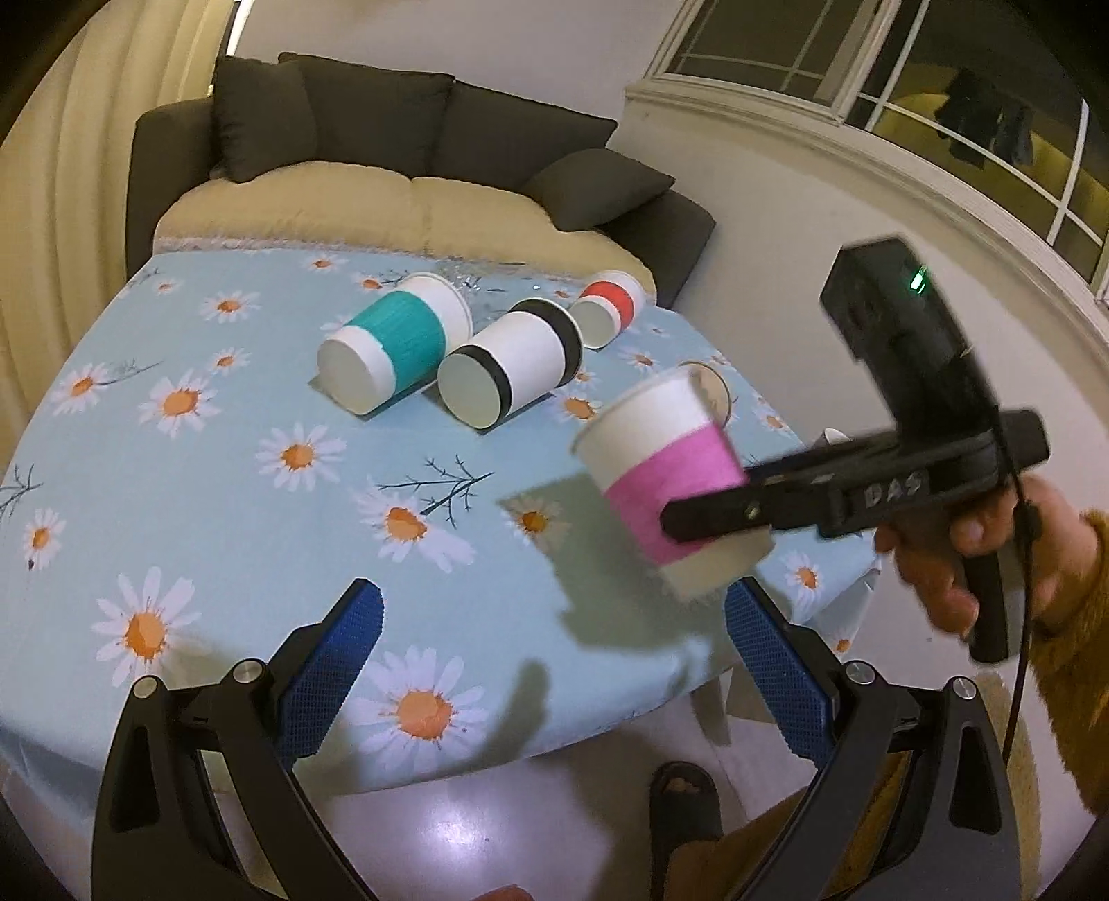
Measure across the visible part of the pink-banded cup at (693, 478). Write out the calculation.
Physical span ≈ 5.9 cm
Edges: (622, 520), (735, 455)
Span in the image = √((735 − 622)² + (520 − 455)²) = 130 px
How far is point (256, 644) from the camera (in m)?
0.135
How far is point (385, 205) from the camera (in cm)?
69.6
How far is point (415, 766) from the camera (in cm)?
13.6
